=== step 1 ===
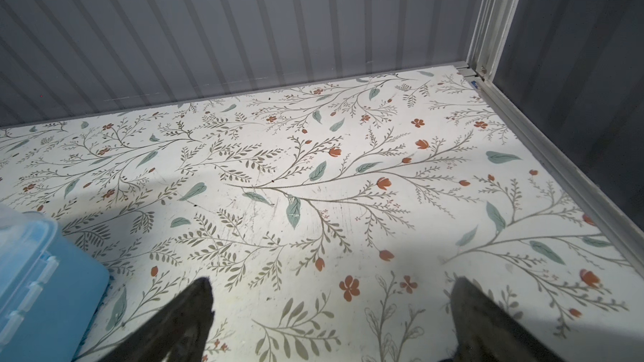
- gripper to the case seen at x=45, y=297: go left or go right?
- Left
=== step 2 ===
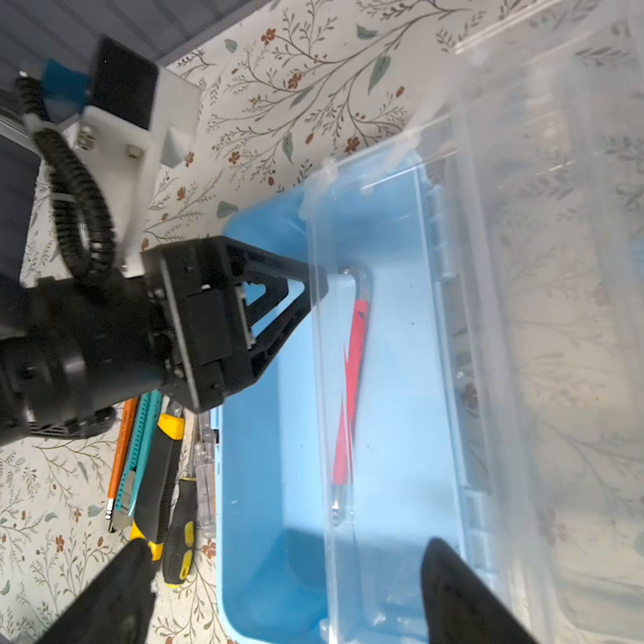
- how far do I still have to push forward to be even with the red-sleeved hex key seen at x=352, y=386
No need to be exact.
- 18 cm
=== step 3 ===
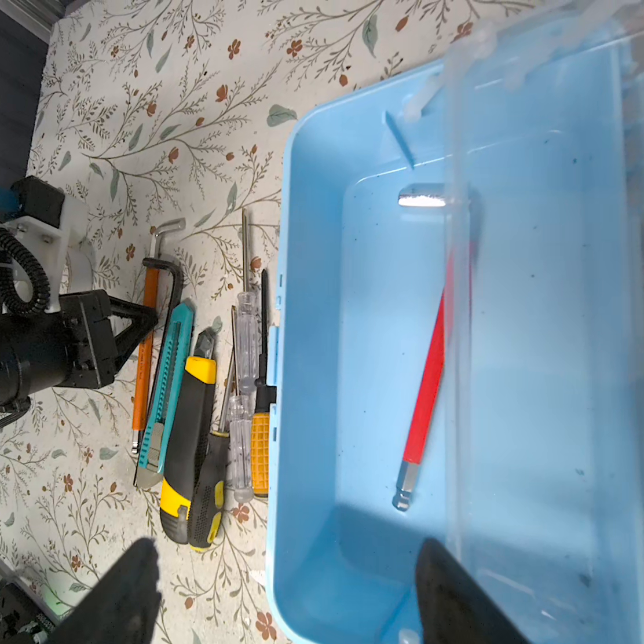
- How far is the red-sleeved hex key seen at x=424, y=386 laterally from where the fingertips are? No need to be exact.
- Right by 8 cm
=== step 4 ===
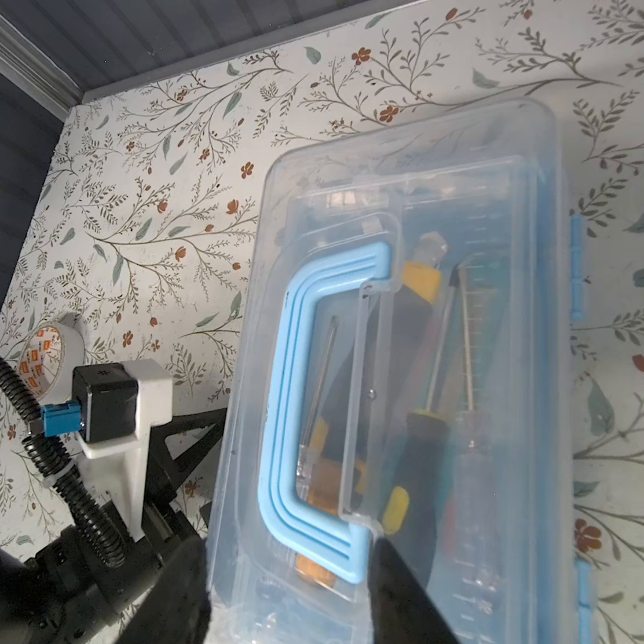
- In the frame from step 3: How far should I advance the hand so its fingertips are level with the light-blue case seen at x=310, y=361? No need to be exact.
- 14 cm
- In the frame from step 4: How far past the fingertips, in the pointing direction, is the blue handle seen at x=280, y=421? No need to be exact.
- 8 cm
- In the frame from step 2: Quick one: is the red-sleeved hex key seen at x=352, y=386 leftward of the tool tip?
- No
